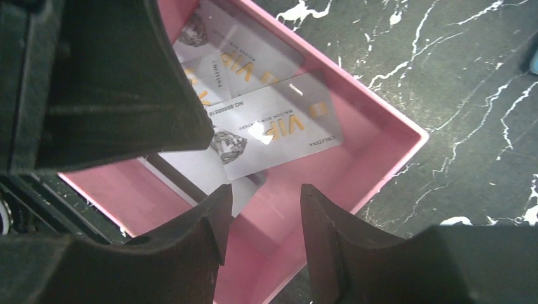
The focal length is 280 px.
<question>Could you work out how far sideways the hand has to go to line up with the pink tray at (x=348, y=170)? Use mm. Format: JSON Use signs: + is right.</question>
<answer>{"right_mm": 63}</answer>
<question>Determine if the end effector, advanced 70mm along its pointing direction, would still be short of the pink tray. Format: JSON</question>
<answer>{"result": false}</answer>
